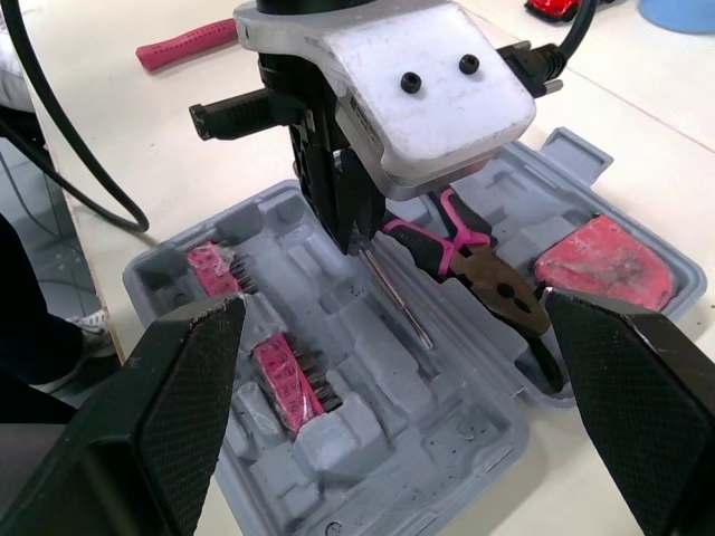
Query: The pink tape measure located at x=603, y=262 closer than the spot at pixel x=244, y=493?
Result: No
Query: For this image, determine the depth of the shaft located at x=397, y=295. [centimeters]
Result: 22.7
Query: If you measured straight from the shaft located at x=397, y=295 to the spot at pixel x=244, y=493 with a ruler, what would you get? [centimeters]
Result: 11.4
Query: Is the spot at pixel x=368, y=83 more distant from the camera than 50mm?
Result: Yes
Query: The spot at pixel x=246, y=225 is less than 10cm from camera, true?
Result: No
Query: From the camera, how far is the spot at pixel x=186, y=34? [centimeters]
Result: 40.4
